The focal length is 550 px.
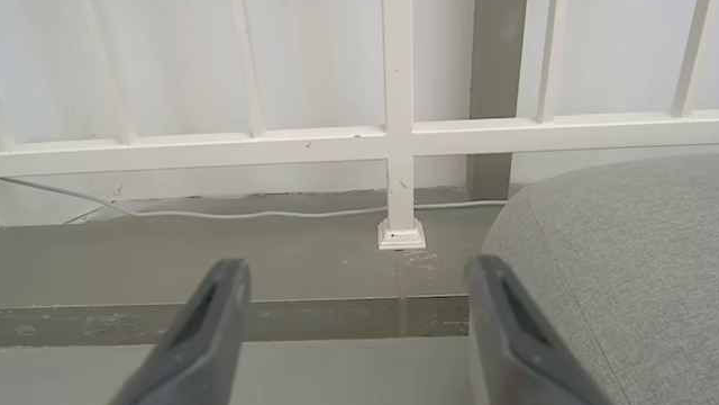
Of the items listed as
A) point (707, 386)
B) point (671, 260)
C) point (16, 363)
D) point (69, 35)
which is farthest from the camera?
point (69, 35)

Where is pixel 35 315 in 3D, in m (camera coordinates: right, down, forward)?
(-0.470, 0.164, 0.768)

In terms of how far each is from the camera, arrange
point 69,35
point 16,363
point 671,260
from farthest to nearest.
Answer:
point 69,35 → point 16,363 → point 671,260

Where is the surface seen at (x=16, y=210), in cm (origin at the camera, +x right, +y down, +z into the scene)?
(-63.6, 1.6, 98.9)

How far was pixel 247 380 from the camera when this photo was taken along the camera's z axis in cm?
71.6

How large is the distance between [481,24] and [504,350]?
87.7 centimetres

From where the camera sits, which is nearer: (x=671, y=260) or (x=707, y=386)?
(x=707, y=386)

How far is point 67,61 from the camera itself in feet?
3.157

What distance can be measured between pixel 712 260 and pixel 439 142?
1.549 feet

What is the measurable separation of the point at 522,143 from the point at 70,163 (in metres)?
0.655

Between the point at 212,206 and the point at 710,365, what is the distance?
2.883 ft

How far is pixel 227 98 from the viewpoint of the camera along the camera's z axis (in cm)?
100.6

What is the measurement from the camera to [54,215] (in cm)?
101.3

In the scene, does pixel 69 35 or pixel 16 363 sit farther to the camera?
pixel 69 35

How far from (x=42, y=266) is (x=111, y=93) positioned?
0.314m

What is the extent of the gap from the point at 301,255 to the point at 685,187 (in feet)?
1.825

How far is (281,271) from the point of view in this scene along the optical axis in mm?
813

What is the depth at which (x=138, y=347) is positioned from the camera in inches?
30.73

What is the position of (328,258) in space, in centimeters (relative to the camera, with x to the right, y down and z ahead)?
(-4.8, 8.6, 84.0)

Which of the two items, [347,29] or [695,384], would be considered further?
[347,29]

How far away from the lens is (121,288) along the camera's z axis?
0.795 metres

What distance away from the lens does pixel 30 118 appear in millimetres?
986

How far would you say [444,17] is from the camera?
95.1 centimetres
